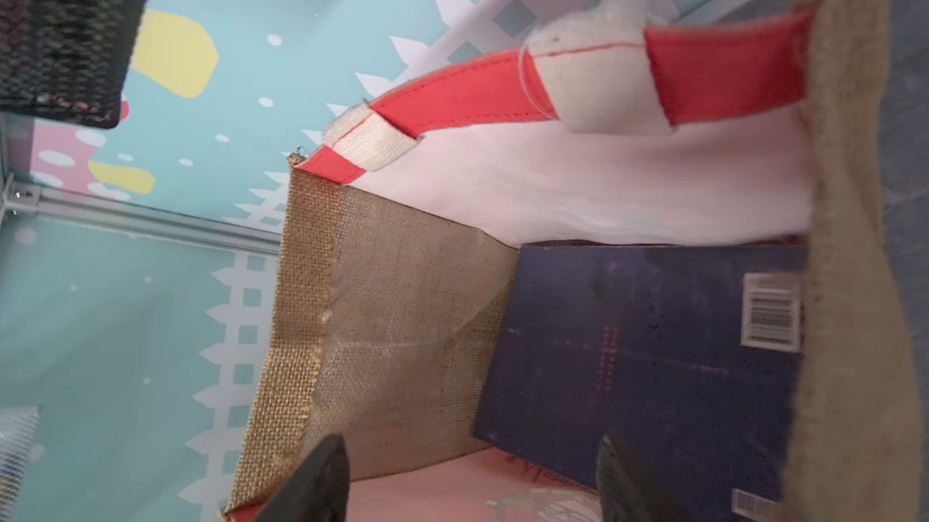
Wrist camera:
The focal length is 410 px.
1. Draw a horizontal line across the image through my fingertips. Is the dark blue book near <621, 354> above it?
Yes.
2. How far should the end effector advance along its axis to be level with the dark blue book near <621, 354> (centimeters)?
Estimated 14.8 cm.
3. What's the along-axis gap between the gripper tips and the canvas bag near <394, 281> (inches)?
Roughly 6.3 in.
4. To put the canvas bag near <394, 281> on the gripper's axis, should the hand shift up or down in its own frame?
In the gripper frame, pointing straight at the canvas bag near <394, 281> requires the gripper to move down.
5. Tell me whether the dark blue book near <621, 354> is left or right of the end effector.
Going by the photo, right.
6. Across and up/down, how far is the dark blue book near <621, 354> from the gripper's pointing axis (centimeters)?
The gripper should go 9.5 cm to the right and 10.1 cm down.
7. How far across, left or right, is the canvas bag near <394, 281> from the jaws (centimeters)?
I'd say 5.4 cm to the left.
